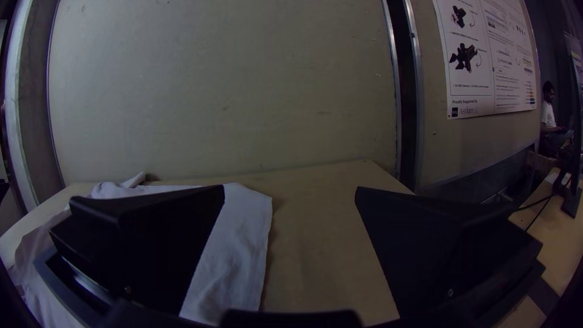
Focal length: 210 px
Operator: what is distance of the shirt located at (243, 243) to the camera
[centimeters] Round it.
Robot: Around 27 cm.
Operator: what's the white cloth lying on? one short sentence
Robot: The white cloth is lying on the tan tabletop.
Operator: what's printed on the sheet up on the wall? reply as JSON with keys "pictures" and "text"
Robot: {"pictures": "dark images of mechanical-looking parts", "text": "small dark print"}
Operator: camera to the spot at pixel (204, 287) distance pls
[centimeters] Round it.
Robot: It's 19 cm away.
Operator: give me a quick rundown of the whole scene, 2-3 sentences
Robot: A wide-angle view looks past two black gripper fingers at a tan table against a plain, pale panel. A white piece of fabric is spread on the left part of the table. On the right there's a poster on the wall and a person in the background.
